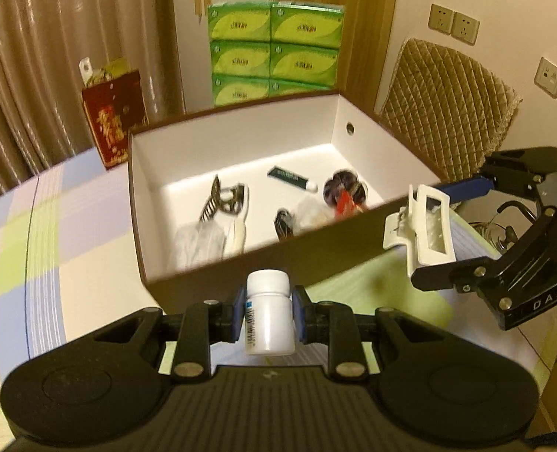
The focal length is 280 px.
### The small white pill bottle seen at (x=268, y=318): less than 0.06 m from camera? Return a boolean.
false

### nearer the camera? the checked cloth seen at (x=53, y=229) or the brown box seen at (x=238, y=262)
brown box

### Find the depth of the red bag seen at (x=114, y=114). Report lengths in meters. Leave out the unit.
0.410

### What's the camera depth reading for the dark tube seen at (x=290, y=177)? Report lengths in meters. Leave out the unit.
0.457

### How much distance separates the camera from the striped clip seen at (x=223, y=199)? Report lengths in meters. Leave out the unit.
0.421

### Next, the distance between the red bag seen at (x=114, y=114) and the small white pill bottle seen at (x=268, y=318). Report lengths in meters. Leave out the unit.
0.481

